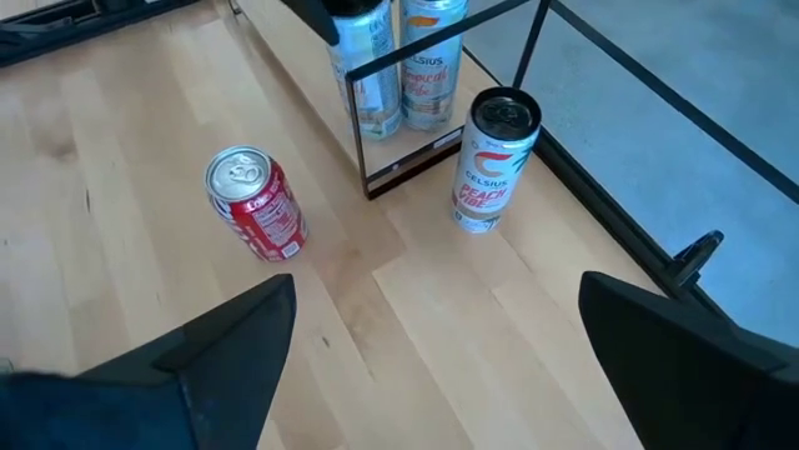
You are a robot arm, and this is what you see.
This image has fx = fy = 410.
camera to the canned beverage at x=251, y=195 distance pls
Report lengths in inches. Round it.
roughly 13in
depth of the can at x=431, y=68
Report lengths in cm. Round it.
roughly 36cm
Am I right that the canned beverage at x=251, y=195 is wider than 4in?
no
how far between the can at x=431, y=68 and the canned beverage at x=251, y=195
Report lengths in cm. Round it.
roughly 19cm
